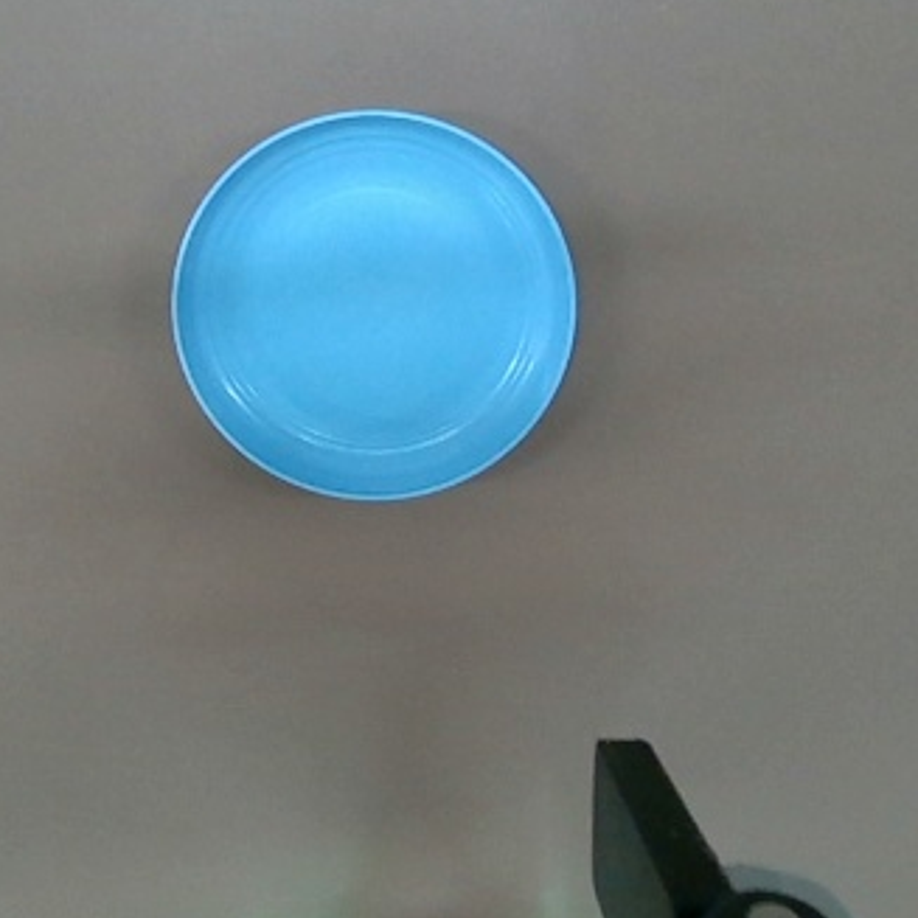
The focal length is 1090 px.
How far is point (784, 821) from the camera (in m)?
0.64
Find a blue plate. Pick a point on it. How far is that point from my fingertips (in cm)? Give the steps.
Where the fingertips would meet: at (277, 763), depth ~ 16.4 cm
Blue plate: at (371, 270), depth ~ 54.4 cm
Forward = object depth - fingertip depth = 54.4 - 16.4 = 38.0 cm
Right of the fingertips ~ 2.3 cm
Down from the fingertips ~ -10.3 cm
Straight-line distance = sqrt(forward**2 + right**2 + down**2) = sqrt(38.0**2 + 2.3**2 + (-10.3)**2) = 39.4 cm
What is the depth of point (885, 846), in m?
0.64
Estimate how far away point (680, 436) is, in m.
0.57
